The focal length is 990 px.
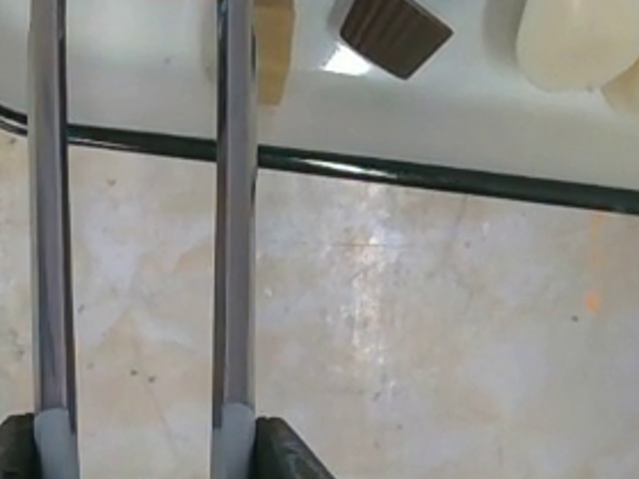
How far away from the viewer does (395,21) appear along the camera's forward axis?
245 millimetres

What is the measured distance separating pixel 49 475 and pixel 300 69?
0.541ft

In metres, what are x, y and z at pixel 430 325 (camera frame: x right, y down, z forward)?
(0.031, 0.025, 0.292)

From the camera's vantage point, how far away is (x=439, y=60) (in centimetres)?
26.6

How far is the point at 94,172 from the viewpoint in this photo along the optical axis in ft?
0.86

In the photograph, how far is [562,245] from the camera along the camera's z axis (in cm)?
29.2

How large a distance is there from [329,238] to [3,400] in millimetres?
105

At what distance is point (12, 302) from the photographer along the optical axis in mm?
269

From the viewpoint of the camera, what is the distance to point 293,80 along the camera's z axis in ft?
0.85

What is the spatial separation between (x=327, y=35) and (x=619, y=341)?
12.7cm

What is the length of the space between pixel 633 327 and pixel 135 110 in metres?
0.16

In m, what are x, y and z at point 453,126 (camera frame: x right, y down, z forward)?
(0.034, -0.029, 0.270)

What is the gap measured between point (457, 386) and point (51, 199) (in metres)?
0.19

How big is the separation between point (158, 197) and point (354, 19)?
7.0cm

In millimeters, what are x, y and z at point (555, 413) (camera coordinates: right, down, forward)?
(70, 53, 308)

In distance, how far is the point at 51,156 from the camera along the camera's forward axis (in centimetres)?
14.0

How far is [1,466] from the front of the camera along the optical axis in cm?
11.0

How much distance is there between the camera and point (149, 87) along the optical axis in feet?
0.83
